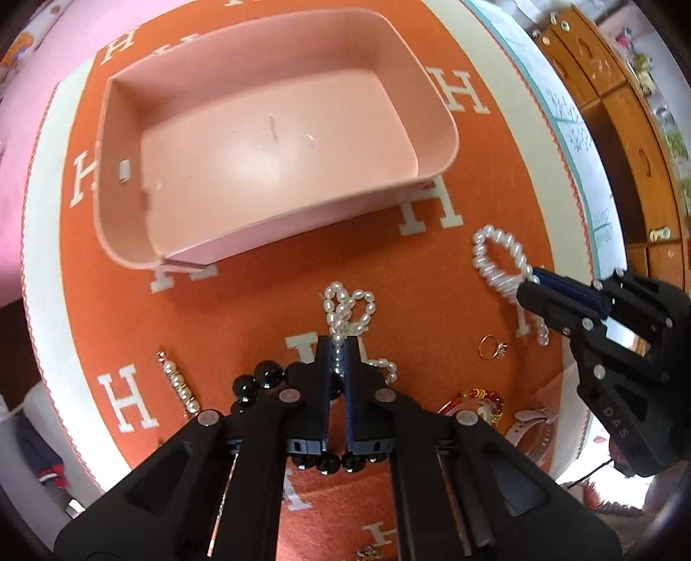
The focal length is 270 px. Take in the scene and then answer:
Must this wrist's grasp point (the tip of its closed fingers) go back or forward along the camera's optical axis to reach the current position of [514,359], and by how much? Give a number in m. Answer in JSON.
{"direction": "forward", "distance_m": 0.020}

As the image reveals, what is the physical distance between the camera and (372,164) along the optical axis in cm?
14.1

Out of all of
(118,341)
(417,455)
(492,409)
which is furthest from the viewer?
(492,409)

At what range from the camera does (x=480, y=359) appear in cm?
14.6

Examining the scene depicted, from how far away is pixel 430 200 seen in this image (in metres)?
0.147

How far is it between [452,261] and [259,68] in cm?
17.9

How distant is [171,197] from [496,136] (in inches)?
8.92

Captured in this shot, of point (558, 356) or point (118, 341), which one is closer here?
point (118, 341)

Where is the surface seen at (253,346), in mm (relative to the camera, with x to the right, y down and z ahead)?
(-45, 39, 131)

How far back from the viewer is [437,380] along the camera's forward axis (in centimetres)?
14.2

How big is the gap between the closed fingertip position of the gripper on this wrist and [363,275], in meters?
0.037

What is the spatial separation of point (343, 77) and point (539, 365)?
0.252 m

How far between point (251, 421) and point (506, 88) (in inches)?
11.73

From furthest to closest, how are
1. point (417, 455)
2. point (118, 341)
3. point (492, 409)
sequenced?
point (492, 409) > point (118, 341) > point (417, 455)

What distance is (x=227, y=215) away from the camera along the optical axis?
0.426 ft

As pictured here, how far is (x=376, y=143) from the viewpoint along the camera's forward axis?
14.1 centimetres

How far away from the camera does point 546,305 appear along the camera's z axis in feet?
0.335

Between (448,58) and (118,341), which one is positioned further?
(448,58)

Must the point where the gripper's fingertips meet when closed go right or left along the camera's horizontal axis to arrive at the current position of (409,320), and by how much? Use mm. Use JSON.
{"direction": "right", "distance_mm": 39}

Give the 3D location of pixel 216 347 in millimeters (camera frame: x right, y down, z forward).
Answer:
(-66, 41, 128)

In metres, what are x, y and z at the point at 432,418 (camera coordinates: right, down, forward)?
(0.028, 0.044, 0.068)

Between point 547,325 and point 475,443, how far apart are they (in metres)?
0.082

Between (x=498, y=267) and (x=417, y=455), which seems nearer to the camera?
(x=417, y=455)

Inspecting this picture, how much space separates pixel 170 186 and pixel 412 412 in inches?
6.35

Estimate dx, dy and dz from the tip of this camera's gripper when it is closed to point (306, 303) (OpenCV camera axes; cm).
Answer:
(-1.6, -1.9, 0.5)

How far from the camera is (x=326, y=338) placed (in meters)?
0.115

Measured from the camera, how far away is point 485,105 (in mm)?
159
